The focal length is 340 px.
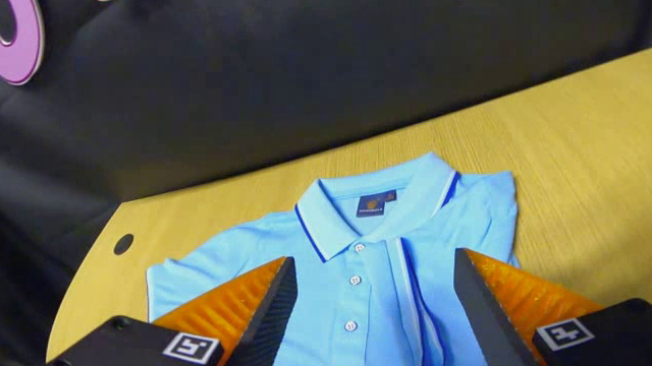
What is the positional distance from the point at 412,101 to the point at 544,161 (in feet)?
0.557

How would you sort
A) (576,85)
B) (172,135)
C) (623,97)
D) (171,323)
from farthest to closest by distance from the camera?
(172,135) → (576,85) → (623,97) → (171,323)

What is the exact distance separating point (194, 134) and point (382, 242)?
28.7 centimetres

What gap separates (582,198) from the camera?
207 mm

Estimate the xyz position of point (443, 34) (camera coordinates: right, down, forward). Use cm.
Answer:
(12.1, -17.3, 28.7)

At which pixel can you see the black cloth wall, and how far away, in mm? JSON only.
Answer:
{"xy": [328, 52], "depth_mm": 310}

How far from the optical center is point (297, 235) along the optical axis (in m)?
0.314

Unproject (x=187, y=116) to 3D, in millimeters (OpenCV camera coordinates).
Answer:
(-177, -87, 378)

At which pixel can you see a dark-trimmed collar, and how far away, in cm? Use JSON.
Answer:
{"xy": [338, 215], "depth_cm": 31.6}

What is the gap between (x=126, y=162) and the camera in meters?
0.455

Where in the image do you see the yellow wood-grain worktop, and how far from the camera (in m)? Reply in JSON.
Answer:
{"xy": [634, 204], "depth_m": 0.172}

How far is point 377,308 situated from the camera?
0.736 feet

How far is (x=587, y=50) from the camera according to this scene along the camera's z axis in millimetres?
281

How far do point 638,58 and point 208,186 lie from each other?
0.658m

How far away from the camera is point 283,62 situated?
321mm

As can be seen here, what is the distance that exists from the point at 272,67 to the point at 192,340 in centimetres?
31.2

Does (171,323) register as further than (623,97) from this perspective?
No

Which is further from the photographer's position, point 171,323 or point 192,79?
point 192,79

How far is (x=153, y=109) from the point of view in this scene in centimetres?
37.0

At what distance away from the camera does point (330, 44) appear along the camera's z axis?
11.94 inches
